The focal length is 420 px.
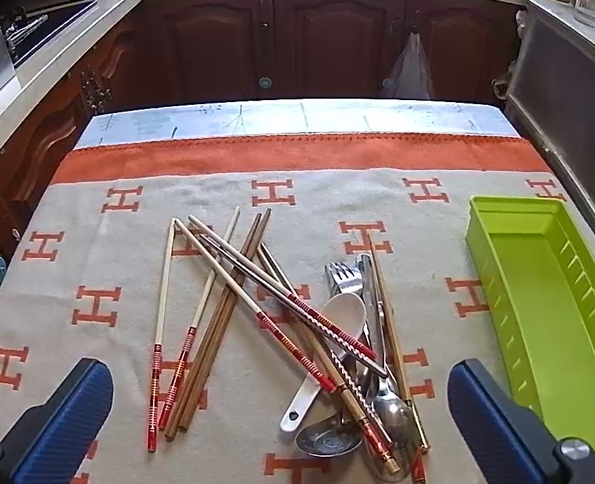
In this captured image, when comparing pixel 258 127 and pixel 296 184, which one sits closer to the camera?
pixel 296 184

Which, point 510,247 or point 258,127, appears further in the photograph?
point 258,127

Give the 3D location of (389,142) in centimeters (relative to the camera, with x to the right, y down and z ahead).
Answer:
(12.0, -12.9, 52.5)

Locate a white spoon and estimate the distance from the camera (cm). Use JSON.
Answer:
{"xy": [339, 320], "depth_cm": 33.0}

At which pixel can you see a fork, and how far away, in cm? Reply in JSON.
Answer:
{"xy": [343, 276], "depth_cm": 36.8}

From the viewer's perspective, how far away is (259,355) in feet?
1.068

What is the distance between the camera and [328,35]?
41.72 inches

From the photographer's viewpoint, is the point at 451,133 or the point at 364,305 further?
the point at 451,133

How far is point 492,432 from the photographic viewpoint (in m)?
0.084

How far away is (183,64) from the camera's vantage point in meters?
1.095

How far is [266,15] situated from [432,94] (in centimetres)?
53.4

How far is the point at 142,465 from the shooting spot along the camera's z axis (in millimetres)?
258

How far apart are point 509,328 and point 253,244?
246 millimetres

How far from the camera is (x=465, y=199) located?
1.490ft

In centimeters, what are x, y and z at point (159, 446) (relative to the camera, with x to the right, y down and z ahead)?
(-10.0, 15.1, 27.0)

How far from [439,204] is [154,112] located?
0.435 metres

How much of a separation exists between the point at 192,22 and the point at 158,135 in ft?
2.124

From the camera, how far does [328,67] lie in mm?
1129

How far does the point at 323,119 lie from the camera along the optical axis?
57.1cm
